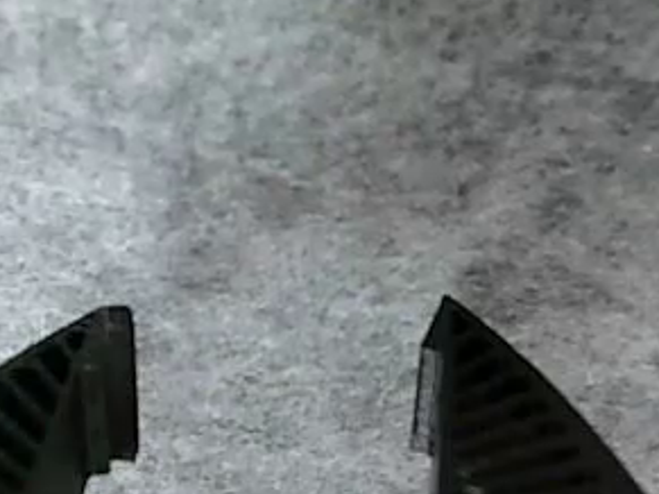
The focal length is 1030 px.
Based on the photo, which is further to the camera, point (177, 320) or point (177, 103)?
point (177, 320)

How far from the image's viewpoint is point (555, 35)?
0.339ft

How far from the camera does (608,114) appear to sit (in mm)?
110

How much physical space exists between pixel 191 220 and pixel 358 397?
0.039m

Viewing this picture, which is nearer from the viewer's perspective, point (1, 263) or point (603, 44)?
point (603, 44)

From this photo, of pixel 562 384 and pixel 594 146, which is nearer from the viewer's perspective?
pixel 594 146

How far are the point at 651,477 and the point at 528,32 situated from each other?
7.8cm

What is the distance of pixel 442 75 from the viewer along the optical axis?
10.6 centimetres

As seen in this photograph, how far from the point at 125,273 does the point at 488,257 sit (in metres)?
0.043

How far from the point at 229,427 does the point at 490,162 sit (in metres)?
0.058

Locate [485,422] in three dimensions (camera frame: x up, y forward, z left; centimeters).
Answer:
(-1.7, 10.5, -1.5)

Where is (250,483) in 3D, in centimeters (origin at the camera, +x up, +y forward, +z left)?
(-3.6, 15.9, 1.2)

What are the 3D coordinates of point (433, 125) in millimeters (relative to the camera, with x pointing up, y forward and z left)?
(13, 110, -11)

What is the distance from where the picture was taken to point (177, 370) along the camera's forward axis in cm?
14.0

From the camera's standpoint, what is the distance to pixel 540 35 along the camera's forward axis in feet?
0.339

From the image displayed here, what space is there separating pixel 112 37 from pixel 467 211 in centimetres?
4.5

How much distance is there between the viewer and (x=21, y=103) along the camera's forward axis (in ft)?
0.350

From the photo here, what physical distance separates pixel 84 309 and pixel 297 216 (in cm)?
3.2

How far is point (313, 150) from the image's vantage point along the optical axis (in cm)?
11.2

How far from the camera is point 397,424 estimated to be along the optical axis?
0.148m

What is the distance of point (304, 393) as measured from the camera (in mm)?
143
